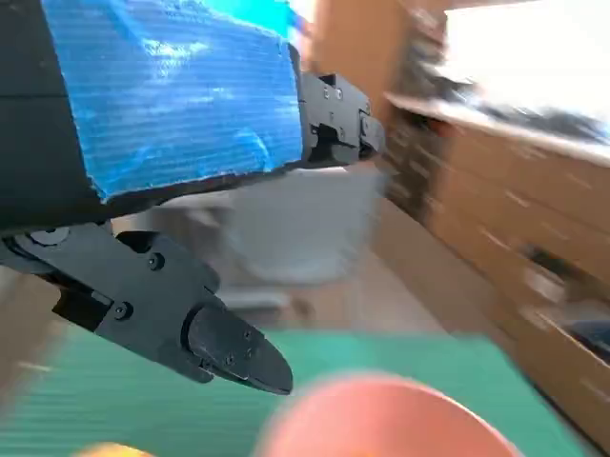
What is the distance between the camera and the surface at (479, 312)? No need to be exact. 6 feet.
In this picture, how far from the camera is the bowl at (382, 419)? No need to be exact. 1 foot.
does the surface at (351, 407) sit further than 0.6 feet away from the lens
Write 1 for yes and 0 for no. 1
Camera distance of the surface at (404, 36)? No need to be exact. 11 feet.
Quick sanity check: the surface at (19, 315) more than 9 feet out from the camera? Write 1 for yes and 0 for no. 0
